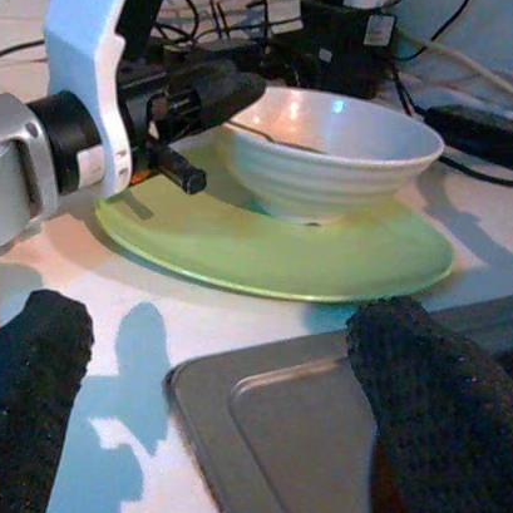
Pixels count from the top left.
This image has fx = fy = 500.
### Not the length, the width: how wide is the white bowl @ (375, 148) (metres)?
0.12 metres

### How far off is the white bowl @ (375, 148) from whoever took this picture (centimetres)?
36 centimetres

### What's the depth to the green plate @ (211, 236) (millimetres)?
321 millimetres

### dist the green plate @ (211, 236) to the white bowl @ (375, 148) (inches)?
6 inches

